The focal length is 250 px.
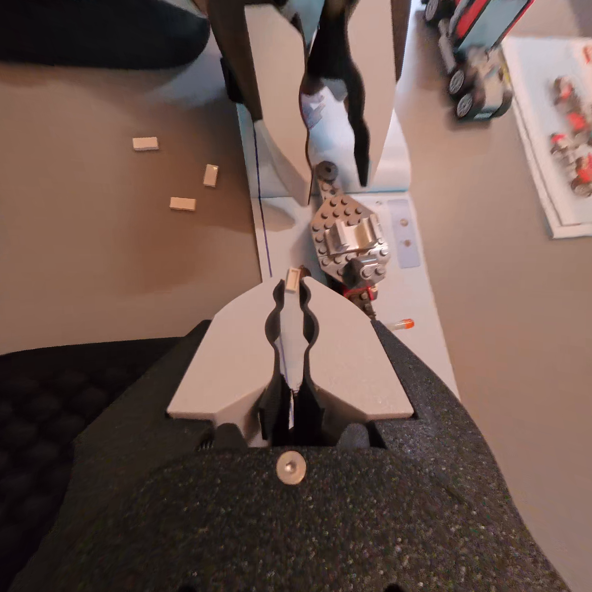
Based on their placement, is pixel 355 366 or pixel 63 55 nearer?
pixel 355 366

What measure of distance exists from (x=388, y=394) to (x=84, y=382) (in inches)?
5.95

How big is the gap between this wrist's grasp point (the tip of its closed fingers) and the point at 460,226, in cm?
15.6

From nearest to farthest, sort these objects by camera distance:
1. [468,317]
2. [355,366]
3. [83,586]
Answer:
1. [83,586]
2. [355,366]
3. [468,317]

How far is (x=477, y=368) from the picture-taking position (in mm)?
183

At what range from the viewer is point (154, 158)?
178 mm

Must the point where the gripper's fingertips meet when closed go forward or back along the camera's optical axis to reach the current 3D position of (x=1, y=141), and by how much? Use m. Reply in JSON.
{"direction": "forward", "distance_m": 0.021}

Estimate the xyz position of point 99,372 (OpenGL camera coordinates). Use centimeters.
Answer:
(-10.5, -4.1, -13.2)

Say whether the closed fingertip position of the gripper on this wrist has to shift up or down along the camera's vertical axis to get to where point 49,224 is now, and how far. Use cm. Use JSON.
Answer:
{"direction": "up", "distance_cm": 3.8}

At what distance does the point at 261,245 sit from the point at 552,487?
26.7 cm

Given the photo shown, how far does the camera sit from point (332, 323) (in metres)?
0.09

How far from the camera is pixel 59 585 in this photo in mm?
37

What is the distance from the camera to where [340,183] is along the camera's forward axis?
192 mm

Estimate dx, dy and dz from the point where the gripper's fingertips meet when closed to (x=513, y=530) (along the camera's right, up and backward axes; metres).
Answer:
(0.042, -0.051, 0.099)

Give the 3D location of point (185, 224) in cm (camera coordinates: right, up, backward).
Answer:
(-7.7, 4.9, -17.3)

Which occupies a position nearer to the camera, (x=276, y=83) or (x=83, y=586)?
(x=83, y=586)

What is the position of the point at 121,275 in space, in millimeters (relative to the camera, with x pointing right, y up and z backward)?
(-114, 13, -161)

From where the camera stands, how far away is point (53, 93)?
0.577ft

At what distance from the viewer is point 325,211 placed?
6.38 inches

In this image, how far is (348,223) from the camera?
16.5 cm

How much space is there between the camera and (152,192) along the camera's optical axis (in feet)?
0.57

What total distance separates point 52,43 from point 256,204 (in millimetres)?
175

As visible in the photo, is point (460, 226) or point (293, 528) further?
point (460, 226)

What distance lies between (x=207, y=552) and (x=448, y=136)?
11.58 inches

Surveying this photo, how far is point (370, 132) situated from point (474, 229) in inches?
4.88

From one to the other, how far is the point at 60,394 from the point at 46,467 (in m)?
0.03

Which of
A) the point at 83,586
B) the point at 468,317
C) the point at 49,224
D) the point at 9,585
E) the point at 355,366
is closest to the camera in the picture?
the point at 83,586
